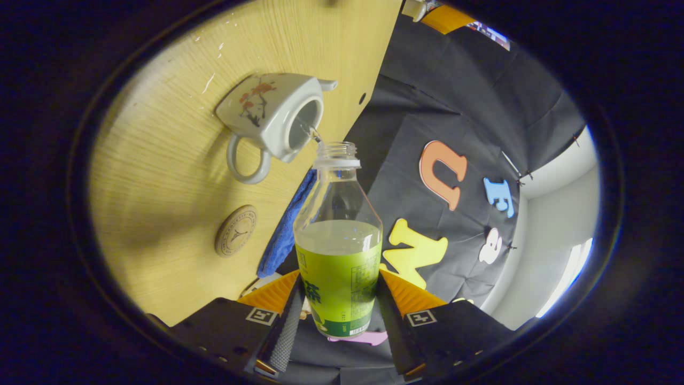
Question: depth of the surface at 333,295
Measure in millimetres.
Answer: 99 millimetres

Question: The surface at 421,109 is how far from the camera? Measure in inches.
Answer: 31.0 inches

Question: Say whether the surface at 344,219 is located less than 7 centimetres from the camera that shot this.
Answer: no

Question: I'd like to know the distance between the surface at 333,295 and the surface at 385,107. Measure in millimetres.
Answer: 908 millimetres

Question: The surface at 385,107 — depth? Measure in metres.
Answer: 0.749 metres

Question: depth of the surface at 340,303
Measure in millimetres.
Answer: 100 millimetres

